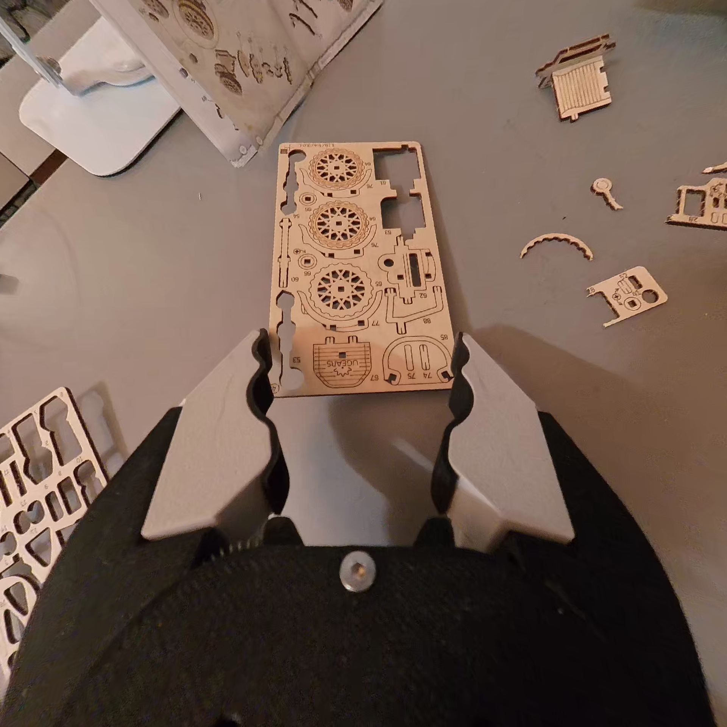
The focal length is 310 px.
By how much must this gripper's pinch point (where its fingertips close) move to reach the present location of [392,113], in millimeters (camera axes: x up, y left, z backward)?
(158, -20, -57)

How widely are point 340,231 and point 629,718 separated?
18.3cm

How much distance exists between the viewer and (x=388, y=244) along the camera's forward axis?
169 mm

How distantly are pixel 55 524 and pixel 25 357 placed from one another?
12.4 cm

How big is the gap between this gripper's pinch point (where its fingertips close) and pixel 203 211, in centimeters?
16.2

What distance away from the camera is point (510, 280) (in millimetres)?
168

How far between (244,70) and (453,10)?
161 millimetres

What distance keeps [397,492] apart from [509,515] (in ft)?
0.315

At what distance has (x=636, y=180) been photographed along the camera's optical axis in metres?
0.168

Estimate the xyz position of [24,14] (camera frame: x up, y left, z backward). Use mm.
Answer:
(2005, 1951, -1753)

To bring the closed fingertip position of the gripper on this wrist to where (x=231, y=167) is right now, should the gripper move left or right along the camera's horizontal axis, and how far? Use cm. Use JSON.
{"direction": "left", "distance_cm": 9.7}

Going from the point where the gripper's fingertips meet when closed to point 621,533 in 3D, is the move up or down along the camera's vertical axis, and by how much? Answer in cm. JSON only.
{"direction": "down", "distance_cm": 4.8}

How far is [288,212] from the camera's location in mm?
206

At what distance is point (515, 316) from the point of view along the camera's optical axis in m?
0.163

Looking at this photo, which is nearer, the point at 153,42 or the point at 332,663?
the point at 332,663

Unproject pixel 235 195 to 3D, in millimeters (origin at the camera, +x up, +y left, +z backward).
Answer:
(119, 91, -217)

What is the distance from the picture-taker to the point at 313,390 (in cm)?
14.3

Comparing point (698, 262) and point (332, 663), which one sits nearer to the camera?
point (332, 663)

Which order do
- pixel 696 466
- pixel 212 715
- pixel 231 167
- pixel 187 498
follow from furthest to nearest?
pixel 231 167
pixel 696 466
pixel 187 498
pixel 212 715

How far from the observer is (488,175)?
185mm

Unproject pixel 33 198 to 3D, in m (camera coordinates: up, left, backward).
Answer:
(0.137, 0.274, -0.254)

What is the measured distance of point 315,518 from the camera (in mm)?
156

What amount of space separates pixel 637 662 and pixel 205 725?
59 millimetres

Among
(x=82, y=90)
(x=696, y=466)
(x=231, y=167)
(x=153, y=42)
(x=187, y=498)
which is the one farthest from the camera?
(x=82, y=90)

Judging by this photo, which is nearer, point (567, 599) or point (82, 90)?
point (567, 599)

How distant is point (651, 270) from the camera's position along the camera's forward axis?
156 millimetres

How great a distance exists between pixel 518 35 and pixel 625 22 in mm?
63
